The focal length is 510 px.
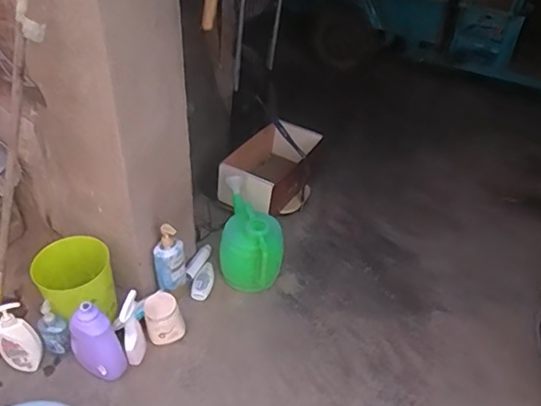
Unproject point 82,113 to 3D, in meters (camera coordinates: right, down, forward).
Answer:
(-0.508, -0.241, 1.381)

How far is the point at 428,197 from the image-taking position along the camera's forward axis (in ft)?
8.07

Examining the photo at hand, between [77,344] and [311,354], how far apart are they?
2.286ft

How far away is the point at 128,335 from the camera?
4.887ft

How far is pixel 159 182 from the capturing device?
151.5 cm

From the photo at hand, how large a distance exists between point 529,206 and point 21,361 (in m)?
2.25

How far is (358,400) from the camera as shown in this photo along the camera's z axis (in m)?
1.45

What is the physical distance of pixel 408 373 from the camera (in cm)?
151.8

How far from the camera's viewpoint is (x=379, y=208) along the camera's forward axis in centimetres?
228.4

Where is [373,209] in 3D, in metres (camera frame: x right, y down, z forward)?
(0.459, 0.030, 2.270)

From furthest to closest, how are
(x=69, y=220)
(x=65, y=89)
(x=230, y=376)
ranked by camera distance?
(x=69, y=220)
(x=230, y=376)
(x=65, y=89)

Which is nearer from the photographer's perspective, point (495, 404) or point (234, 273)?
point (495, 404)

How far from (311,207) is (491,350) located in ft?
2.99

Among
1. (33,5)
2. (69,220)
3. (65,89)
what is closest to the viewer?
(33,5)

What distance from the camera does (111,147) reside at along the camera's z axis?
1371mm

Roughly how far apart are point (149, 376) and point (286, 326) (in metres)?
0.45

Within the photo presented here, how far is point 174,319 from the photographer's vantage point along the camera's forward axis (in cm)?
155.1

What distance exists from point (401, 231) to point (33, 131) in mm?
1444

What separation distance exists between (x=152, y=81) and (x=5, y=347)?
85.6 cm

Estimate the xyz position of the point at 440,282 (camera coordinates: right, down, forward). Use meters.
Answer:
(0.619, 0.290, 1.863)

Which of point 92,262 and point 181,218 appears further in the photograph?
point 181,218

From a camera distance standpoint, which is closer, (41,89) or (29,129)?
(41,89)

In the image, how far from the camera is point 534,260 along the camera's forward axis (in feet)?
6.60
